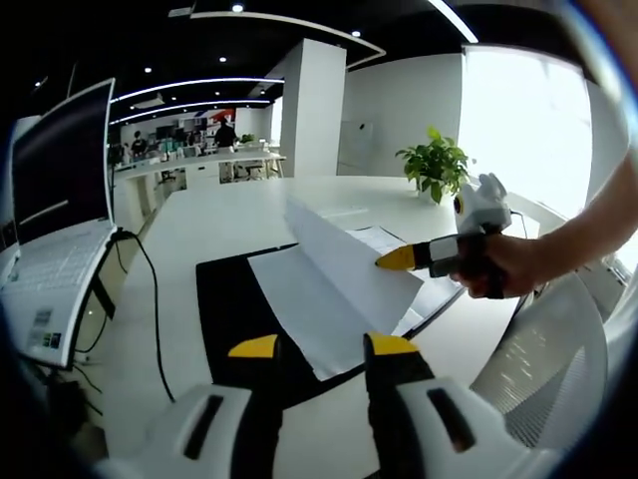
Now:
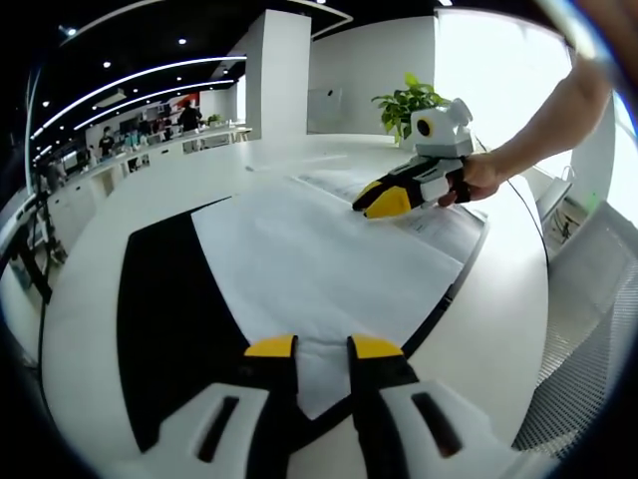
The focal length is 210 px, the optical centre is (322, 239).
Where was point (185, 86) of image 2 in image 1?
[223, 101]
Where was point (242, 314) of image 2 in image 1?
[290, 333]
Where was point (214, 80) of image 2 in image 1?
[251, 98]
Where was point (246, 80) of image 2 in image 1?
[283, 103]
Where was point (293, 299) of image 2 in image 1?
[319, 328]
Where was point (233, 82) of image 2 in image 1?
[269, 103]
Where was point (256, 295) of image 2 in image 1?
[298, 323]
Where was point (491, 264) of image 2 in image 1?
[453, 319]
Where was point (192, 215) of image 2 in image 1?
[249, 259]
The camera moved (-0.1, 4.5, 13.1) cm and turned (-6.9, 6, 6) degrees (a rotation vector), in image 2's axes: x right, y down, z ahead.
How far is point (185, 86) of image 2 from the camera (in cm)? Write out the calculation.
Same point in image 1: (223, 101)
Lens distortion: too large to triangulate
Estimated depth ≈ 405.7 cm
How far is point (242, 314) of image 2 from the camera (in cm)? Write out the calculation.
Same point in image 1: (290, 333)
Lens distortion: too large to triangulate
Estimated depth ≈ 13.7 cm
